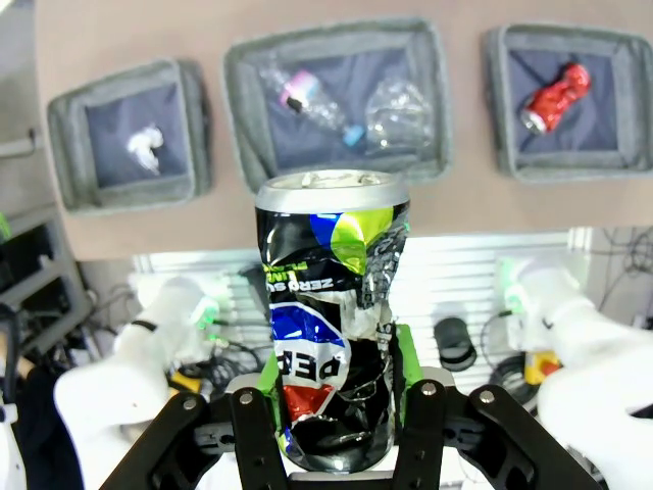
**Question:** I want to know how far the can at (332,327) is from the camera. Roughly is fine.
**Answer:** It's about 0.11 meters away.

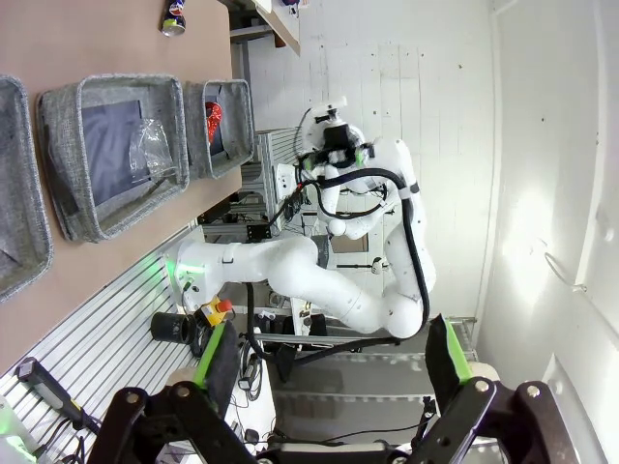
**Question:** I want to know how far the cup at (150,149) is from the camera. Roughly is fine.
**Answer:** It's about 0.61 meters away.

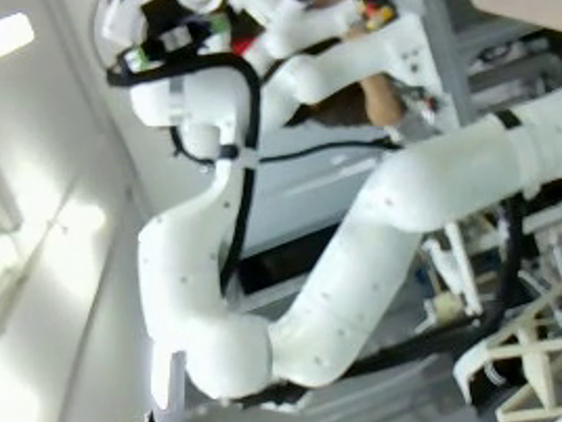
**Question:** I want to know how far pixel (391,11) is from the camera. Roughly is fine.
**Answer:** It's about 2.29 meters away.

